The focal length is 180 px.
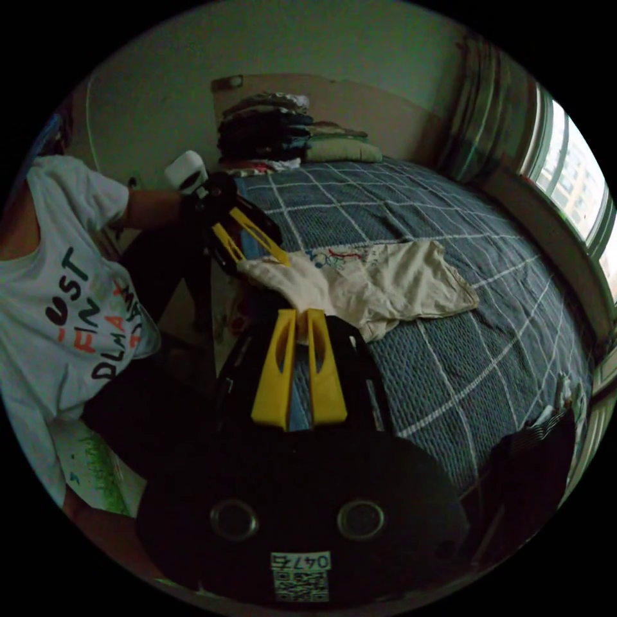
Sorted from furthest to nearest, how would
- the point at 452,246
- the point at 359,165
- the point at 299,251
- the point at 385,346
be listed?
the point at 359,165
the point at 452,246
the point at 299,251
the point at 385,346

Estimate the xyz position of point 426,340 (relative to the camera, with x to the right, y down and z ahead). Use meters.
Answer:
(0.230, 0.055, 0.312)

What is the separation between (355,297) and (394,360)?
131mm

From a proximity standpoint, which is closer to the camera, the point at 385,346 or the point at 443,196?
the point at 385,346

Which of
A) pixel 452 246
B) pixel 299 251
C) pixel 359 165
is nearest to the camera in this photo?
pixel 299 251

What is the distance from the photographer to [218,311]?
340 millimetres

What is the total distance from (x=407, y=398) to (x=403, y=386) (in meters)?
0.021

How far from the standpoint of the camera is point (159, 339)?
45.6 cm

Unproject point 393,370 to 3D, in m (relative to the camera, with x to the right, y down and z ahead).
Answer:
(0.140, 0.097, 0.277)

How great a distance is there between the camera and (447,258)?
1.442 feet

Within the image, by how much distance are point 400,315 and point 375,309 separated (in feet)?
0.173

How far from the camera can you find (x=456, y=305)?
13.09 inches

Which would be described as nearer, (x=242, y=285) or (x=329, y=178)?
(x=242, y=285)

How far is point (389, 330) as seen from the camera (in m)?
0.307

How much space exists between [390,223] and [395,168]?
877 mm

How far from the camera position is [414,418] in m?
0.237

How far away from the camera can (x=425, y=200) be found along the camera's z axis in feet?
2.105

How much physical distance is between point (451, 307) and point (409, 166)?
1457 millimetres

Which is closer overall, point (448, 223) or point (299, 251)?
point (299, 251)

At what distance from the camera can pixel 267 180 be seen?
60.7 centimetres

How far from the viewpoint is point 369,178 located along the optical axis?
0.709m

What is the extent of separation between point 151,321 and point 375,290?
61.4cm

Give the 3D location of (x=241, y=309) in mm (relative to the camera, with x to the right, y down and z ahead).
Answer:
(-128, -6, 323)
